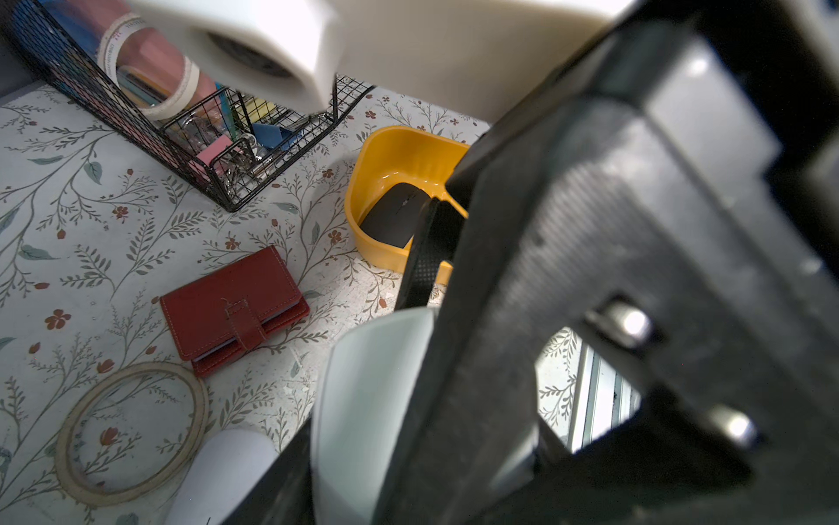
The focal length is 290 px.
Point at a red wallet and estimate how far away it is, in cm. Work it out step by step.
Location: (223, 312)
Edge pixels: (212, 273), (253, 348)
Apparent size = √((253 − 212)² + (348 − 273)²) = 85 px
Physical size ≈ 7.9 cm
Depth = focal length × physical size / apparent size = 290 × 7.9 / 85 = 27.0 cm
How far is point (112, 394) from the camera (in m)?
0.238
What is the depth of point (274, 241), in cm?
32.5
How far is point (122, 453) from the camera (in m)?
0.224
